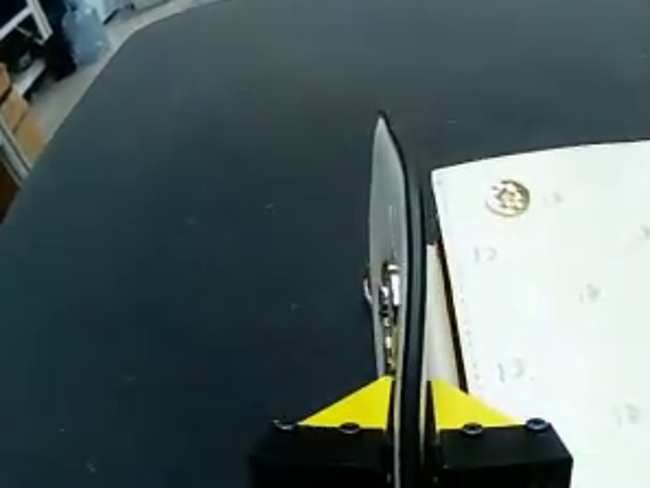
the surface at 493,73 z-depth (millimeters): 333
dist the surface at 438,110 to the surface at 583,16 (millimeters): 224
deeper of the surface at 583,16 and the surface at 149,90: surface at 149,90
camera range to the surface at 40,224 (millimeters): 357
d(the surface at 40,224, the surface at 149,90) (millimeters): 190
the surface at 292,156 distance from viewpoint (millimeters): 321
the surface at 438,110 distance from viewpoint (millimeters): 316
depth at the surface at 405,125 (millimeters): 313
